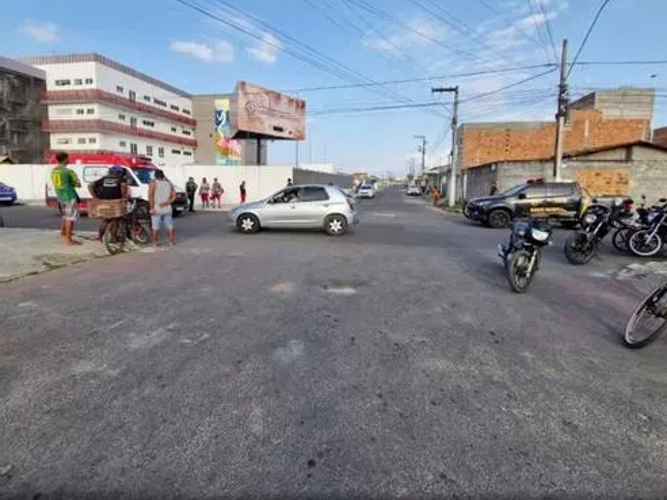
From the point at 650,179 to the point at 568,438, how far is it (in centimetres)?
2395

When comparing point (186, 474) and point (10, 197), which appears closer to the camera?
point (186, 474)

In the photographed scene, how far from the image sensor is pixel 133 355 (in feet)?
12.4

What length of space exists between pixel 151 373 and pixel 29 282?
13.9 ft

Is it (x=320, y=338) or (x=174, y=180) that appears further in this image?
(x=174, y=180)

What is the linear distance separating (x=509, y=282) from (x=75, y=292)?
6.16 m

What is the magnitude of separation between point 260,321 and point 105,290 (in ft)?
8.77

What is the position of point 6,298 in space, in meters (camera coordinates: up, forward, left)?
(-0.61, 5.49, 4.12)

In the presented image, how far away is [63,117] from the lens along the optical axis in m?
45.7

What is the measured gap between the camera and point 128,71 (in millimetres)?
48596

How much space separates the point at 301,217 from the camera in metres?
12.4

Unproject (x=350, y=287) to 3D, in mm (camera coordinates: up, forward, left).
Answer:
(-549, 6240, -248)

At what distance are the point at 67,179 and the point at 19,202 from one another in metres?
23.6

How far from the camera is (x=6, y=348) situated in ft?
12.8

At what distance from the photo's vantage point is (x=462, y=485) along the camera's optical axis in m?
2.18

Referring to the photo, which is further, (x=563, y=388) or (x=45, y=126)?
(x=45, y=126)

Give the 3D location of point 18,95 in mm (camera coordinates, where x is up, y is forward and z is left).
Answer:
(15743, 44437, 32085)

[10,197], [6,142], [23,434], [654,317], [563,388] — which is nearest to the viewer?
[23,434]

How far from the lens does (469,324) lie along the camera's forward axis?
15.4 feet

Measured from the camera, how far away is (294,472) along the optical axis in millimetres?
2287

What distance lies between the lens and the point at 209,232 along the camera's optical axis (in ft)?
42.6

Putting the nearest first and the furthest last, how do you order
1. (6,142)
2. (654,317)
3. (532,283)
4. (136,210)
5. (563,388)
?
(563,388) → (654,317) → (532,283) → (136,210) → (6,142)

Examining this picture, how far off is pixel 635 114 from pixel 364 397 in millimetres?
41772
